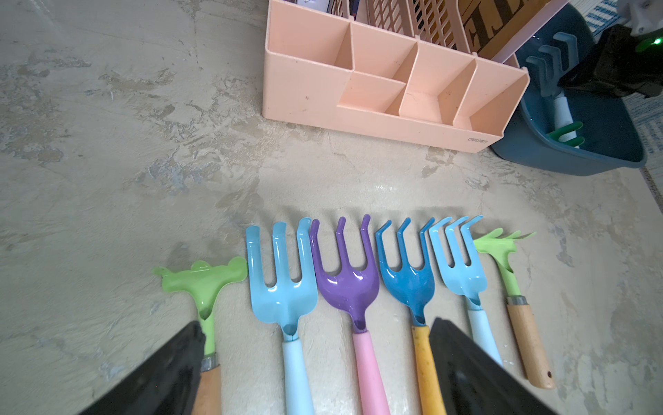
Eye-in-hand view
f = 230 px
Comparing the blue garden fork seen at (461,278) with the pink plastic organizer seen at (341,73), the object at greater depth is the blue garden fork.
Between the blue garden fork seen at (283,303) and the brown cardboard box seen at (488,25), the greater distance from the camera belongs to the brown cardboard box.
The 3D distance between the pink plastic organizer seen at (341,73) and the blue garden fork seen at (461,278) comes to 257 mm.
